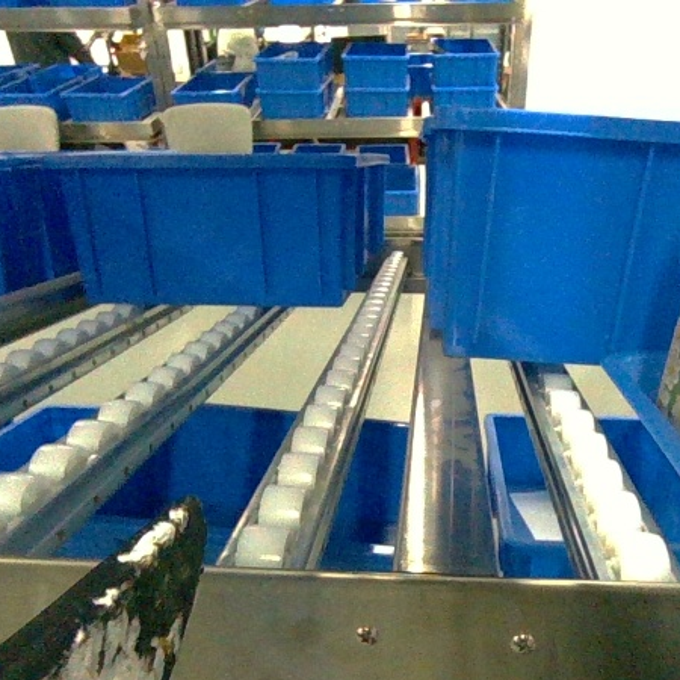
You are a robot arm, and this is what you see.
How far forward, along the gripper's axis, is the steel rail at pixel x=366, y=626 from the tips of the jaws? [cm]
roughly 7.0 centimetres
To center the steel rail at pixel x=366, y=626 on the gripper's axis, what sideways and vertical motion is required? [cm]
left by 2.3 centimetres; down by 12.2 centimetres
